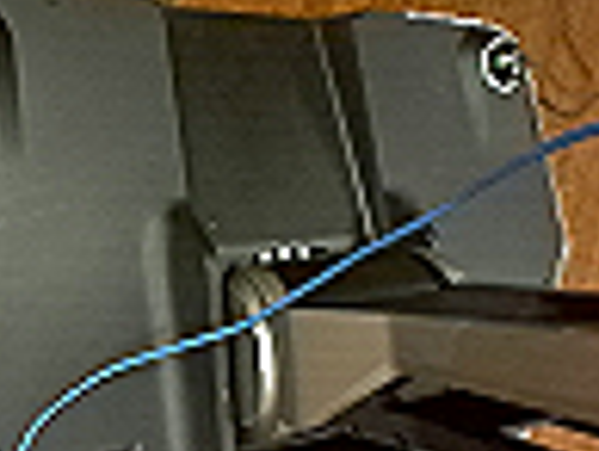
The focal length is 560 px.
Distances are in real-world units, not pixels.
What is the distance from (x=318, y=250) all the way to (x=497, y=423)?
0.788 ft

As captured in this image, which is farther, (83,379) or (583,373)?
(83,379)

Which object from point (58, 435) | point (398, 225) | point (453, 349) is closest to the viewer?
point (453, 349)

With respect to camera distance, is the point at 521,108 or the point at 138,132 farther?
the point at 521,108

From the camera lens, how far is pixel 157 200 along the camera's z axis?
423 millimetres

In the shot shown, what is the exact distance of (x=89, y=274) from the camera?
390mm

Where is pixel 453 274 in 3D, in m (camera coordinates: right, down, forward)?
(0.113, 0.037, 0.438)

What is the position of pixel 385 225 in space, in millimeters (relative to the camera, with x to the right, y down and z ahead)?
(78, 0, 535)

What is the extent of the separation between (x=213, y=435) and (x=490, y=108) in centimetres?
44.9

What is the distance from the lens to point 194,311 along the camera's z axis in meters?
0.400

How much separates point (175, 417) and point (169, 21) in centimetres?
34.5

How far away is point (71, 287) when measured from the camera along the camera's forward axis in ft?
1.255

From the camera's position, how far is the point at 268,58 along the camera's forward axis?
1.803 feet

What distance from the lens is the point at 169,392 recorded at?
390mm

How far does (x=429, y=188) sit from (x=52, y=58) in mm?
362

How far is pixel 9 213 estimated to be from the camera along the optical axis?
1.231 feet

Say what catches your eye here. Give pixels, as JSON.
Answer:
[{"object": "thin blue cable", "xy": [169, 349]}]

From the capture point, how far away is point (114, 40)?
43.3cm
